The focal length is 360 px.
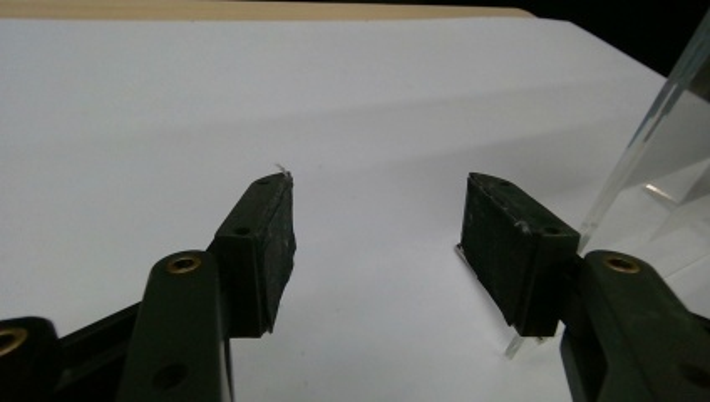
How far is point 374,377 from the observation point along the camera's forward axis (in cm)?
16.8

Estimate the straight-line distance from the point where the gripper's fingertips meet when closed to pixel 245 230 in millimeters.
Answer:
43

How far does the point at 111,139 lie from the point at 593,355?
272mm

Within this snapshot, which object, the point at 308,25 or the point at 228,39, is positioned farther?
the point at 308,25

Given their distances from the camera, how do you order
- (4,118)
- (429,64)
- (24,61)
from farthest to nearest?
1. (429,64)
2. (24,61)
3. (4,118)

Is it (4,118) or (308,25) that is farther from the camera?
(308,25)

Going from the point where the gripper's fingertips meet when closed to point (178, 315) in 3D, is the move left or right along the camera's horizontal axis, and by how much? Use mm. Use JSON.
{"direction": "left", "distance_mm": 33}

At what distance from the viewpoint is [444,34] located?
1.505ft

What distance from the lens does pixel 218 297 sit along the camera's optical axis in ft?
0.208

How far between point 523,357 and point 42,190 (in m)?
0.276

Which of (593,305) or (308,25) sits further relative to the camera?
(308,25)

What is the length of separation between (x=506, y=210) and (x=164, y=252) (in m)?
0.172

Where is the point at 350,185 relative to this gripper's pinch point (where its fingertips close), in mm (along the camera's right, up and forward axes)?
(-8, 6, 143)

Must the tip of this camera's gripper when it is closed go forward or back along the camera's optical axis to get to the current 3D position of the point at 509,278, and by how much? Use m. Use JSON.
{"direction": "back", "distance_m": 0.024}

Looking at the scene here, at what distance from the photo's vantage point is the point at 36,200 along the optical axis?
0.639 feet

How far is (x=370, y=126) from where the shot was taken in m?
0.300

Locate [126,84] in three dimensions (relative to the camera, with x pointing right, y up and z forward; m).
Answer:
(-0.174, 0.089, 0.274)

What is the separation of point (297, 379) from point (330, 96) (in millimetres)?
233

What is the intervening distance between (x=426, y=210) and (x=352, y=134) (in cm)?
8.7

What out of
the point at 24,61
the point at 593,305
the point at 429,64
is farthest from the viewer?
the point at 429,64

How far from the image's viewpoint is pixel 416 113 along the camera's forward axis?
12.90 inches

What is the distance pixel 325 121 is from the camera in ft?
0.961

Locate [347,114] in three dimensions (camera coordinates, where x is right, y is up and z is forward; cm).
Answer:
(-0.7, 7.2, 30.5)

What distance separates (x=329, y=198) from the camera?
23.8 centimetres

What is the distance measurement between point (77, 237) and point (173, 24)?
0.252 metres

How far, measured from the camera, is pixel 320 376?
0.163 meters

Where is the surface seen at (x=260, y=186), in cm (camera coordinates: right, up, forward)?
(-2.5, 0.4, 9.7)
